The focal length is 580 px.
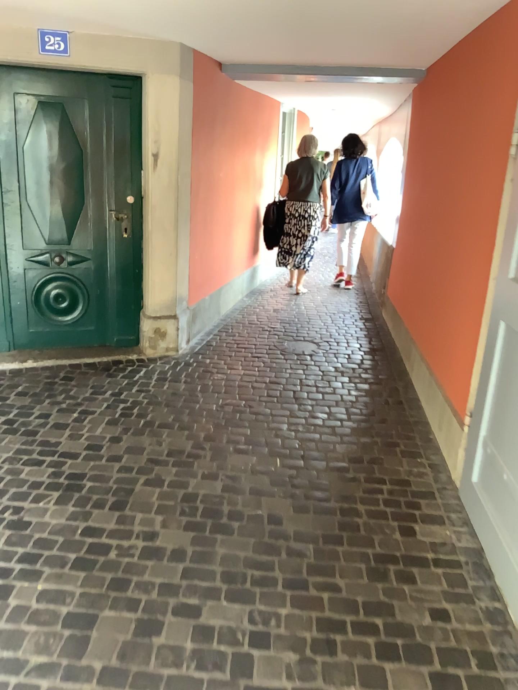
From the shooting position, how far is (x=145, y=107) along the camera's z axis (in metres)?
3.78

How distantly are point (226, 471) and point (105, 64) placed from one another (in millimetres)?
2542

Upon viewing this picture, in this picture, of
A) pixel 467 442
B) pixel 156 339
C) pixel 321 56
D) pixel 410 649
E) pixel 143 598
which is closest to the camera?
pixel 410 649

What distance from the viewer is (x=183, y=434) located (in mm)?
3107

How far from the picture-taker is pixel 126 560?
2133mm

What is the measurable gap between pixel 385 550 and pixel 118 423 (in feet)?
5.29

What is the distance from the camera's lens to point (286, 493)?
2.60 meters

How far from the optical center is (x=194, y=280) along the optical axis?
439 centimetres

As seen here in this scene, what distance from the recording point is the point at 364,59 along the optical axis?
3.79 metres

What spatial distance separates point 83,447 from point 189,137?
7.25 ft

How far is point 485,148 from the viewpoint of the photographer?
8.69 feet

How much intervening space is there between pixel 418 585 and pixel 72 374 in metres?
2.58

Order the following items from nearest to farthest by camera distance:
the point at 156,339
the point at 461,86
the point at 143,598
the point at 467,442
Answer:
the point at 143,598 → the point at 467,442 → the point at 461,86 → the point at 156,339

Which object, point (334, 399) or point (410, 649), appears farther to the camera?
point (334, 399)

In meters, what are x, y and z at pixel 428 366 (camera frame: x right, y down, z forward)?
(1.04, 0.18, 3.51)

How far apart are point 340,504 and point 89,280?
2.45 m

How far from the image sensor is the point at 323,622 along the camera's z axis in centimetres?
190

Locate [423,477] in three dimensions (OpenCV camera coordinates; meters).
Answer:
(0.80, 0.67, 2.77)

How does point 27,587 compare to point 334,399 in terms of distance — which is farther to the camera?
point 334,399

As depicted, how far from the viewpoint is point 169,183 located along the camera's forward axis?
3.97 meters

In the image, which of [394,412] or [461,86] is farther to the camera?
[394,412]

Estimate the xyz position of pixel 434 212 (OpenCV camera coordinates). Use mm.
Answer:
(1114, -787, 3645)

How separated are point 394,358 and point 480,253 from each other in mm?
1796
